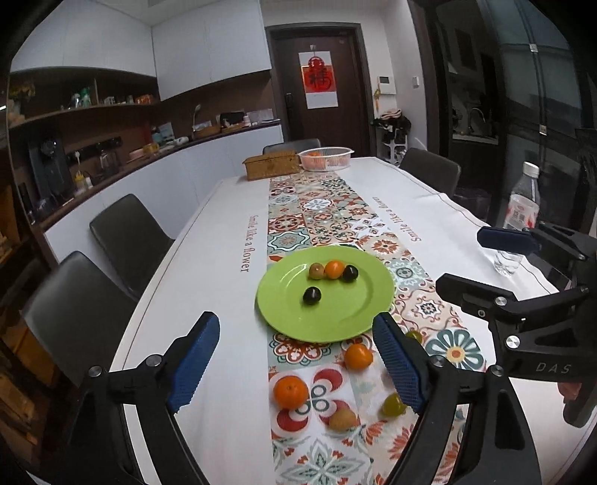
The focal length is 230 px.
Operator: What distance is the spot at pixel (239, 80) from the camera at?
A) 1.63 metres
B) 0.44 metres
C) 3.13 metres
D) 0.84 metres
Robot: A
Operator: What is the depth value of the spot at pixel (355, 153)?
A) 3.94 metres
B) 6.73 metres
C) 2.31 metres
Robot: C
Operator: Can you tell how far the spot at pixel (332, 356) is from the camera?
A) 0.07 metres
B) 0.27 metres
C) 0.14 metres
Robot: B
Operator: Is the distance from the camera to the spot at pixel (131, 115) greater than the distance to the spot at pixel (244, 347)?
A) No
B) Yes
Robot: B
Operator: How far off is the spot at pixel (359, 334) from whoever took this picture?
A) 0.27 metres
B) 0.14 metres
Robot: A
